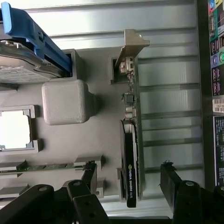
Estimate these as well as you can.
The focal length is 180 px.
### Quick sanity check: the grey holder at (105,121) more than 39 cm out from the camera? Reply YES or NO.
NO

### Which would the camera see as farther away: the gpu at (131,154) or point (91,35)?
point (91,35)

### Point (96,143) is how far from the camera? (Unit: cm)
~26.2 cm

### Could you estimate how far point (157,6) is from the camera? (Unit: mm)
~255 mm

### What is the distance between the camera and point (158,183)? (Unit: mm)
~266 mm

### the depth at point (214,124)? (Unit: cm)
~24.5 cm

